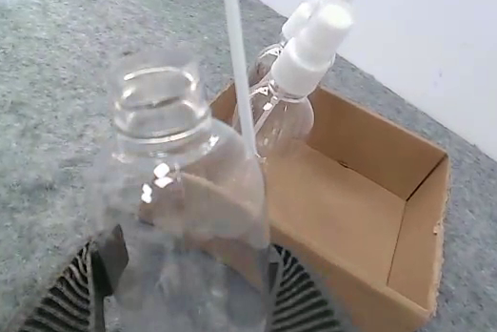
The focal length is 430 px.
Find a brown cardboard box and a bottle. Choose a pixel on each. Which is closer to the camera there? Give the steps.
Brown cardboard box: pixel (357, 200), depth ≈ 32.7 cm
Bottle: pixel (281, 107), depth ≈ 21.3 cm
Comparison: 21.3 < 32.7
Answer: bottle
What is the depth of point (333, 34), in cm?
18.0
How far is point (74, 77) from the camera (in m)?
0.345
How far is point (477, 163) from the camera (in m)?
0.417
